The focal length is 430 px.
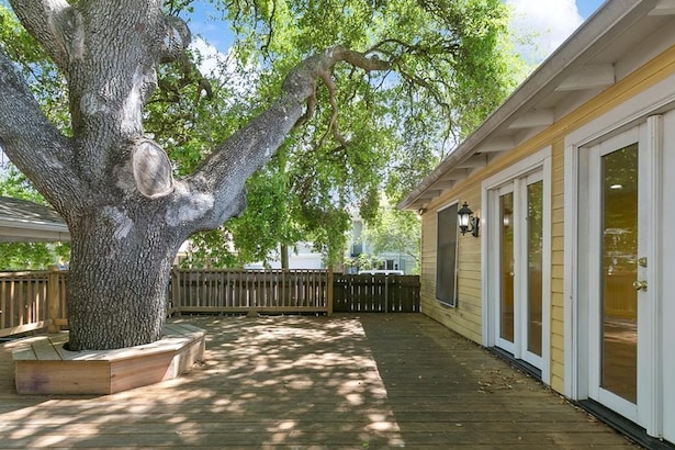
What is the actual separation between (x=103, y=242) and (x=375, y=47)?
6.09m

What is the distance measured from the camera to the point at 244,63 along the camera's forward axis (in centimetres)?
869

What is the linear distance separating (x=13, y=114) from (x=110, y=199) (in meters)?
0.94

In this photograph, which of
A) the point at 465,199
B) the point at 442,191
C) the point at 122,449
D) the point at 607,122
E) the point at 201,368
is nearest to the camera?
the point at 122,449

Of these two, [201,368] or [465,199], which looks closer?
[201,368]

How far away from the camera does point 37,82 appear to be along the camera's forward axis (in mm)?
7517

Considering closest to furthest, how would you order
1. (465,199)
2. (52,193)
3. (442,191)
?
(52,193) → (465,199) → (442,191)

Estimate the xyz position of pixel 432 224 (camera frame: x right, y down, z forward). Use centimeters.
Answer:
(192, -1, 871)

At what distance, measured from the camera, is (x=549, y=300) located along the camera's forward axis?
375 centimetres

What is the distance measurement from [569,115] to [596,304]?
1.49 m

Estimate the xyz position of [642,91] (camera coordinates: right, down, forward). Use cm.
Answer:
(182, -80, 259)

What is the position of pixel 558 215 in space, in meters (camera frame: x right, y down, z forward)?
(1.86, -0.08, 3.66)

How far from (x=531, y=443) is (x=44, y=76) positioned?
347 inches

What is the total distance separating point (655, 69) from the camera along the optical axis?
250 centimetres

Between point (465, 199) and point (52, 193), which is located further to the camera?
point (465, 199)

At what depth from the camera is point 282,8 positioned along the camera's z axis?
28.7ft

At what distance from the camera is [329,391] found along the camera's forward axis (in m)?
3.59

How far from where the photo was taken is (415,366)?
14.6 ft

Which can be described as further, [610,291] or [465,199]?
[465,199]

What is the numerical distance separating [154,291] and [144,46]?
7.64 ft

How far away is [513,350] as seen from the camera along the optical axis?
4712 millimetres

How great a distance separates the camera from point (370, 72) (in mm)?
8655

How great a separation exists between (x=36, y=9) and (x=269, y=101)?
186 inches
